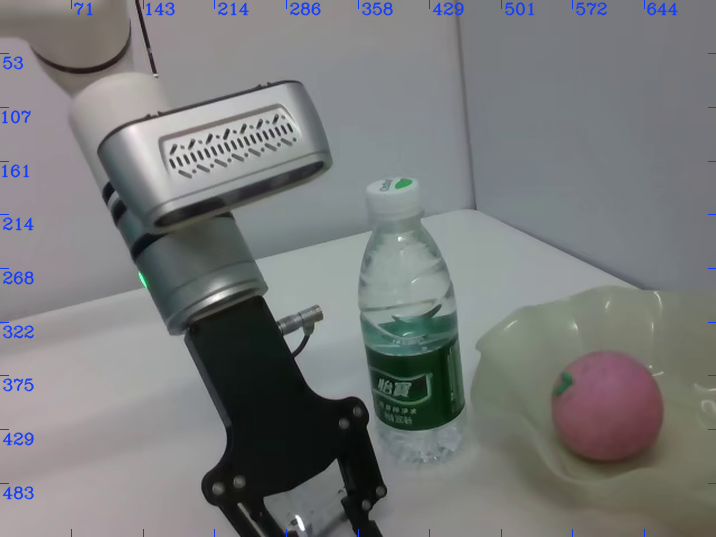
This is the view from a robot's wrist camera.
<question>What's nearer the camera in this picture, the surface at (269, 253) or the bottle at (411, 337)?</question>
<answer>the bottle at (411, 337)</answer>
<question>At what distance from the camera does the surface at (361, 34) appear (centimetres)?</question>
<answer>roughly 78.7 centimeters</answer>
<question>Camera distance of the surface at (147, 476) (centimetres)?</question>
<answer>roughly 45.8 centimeters</answer>
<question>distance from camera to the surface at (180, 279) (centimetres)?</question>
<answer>roughly 31.3 centimeters</answer>
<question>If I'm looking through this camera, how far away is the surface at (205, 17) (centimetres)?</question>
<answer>roughly 74.6 centimeters</answer>
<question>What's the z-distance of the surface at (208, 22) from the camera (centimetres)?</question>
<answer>roughly 74.8 centimeters</answer>
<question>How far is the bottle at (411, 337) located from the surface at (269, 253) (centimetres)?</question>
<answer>roughly 49.5 centimeters</answer>
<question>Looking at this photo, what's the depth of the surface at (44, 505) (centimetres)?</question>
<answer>roughly 44.3 centimeters</answer>
